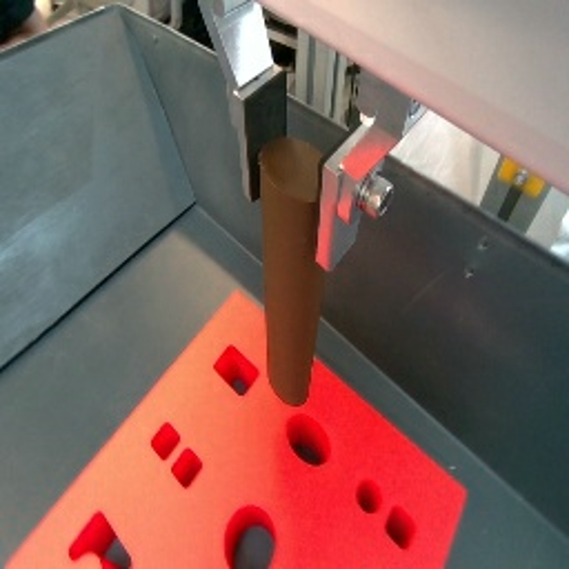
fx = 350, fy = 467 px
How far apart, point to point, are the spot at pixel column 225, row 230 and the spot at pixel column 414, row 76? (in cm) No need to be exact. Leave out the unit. 39
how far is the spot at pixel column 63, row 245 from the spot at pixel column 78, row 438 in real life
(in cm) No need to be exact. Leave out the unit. 17
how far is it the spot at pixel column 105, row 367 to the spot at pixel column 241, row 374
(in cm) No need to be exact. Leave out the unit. 15
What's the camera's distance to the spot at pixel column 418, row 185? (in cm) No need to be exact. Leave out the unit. 27
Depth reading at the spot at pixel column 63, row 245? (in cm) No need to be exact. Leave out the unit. 39
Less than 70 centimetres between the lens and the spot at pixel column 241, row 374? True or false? true
